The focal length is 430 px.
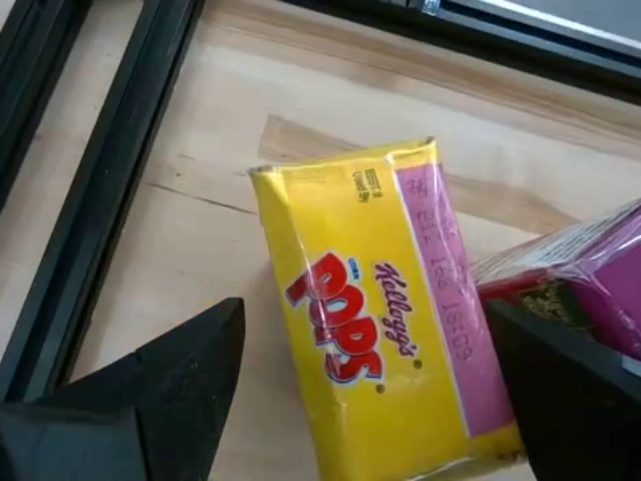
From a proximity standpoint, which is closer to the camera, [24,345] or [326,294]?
[326,294]

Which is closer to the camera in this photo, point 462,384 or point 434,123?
point 462,384

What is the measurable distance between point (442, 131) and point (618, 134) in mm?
111

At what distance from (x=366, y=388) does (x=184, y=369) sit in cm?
3.4

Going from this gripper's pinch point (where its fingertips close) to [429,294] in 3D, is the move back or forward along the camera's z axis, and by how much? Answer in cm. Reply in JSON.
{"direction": "back", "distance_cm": 2.3}

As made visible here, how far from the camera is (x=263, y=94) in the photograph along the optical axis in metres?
0.229

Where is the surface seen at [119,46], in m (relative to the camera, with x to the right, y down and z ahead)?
(-0.104, -0.100, 0.225)

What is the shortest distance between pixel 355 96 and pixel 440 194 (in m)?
0.159

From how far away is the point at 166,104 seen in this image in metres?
0.221

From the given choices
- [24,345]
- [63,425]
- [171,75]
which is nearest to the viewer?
[63,425]

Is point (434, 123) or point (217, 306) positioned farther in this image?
point (434, 123)

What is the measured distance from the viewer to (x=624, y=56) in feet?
0.813

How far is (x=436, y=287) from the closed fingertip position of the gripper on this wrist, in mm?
27

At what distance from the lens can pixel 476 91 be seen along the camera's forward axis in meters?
0.246

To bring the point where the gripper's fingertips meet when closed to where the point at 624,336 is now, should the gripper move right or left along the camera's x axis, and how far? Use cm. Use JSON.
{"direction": "right", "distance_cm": 5.5}

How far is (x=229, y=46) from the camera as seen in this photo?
0.233 metres

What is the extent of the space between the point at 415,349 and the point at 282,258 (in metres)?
0.032

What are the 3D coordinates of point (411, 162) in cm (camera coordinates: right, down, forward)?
(2.0, -1.7, 9.2)

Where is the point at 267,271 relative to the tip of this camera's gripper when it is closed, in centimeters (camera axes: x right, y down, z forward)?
(-3.8, -0.5, 10.0)

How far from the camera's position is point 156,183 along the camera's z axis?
213 millimetres

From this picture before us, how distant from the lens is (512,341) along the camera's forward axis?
8.9cm

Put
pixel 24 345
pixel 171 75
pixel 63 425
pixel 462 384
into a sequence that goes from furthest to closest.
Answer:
1. pixel 171 75
2. pixel 24 345
3. pixel 462 384
4. pixel 63 425

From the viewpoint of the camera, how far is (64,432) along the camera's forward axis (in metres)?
0.043

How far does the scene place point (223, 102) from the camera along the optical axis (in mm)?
226

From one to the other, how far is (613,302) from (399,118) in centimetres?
16.4

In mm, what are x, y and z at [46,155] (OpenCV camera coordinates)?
(-131, -41, 208)

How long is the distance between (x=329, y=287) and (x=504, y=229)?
0.175 meters
